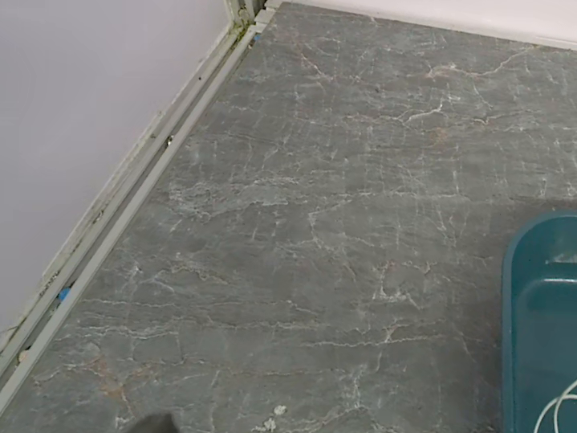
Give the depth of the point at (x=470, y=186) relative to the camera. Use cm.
44.4
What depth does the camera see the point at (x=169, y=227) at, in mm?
474
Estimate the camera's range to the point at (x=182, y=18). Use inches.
23.5
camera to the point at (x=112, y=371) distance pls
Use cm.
41.3
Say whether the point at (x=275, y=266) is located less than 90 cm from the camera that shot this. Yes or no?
Yes
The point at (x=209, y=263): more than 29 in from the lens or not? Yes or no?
No
